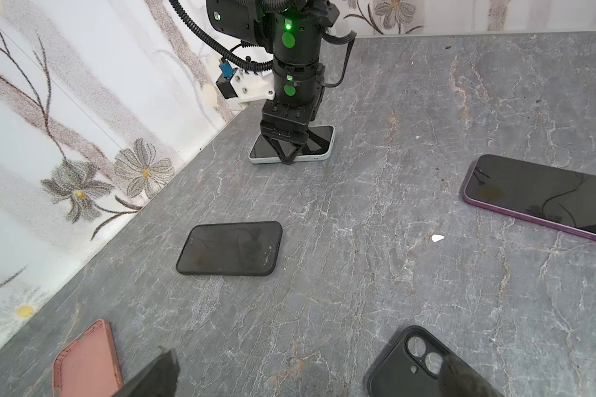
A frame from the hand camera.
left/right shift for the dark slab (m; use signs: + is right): -0.103
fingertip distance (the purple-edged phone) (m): 0.320
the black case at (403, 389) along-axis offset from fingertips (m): 0.075
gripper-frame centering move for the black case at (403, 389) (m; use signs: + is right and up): (0.083, -0.137)
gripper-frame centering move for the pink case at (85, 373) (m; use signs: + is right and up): (-0.273, -0.223)
